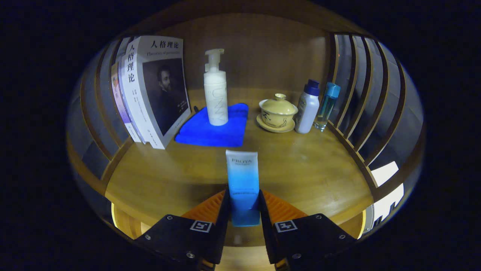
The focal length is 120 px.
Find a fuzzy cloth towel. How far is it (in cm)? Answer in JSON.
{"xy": [199, 131], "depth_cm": 22.6}
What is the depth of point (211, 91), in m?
0.199
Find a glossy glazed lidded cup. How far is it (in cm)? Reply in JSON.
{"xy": [278, 112], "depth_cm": 21.4}
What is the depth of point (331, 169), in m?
0.175
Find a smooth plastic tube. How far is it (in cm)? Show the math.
Pixel: (242, 180)
Opposite edges: (228, 189), (259, 187)
Size in pixels = √((259 - 228)² + (189 - 187)²) = 31 px
Physical size ≈ 3.3 cm
Distance from the camera = focal length · physical size / size in pixels = 120 · 3.3 / 31 = 12.8 cm
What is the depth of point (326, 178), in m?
0.162
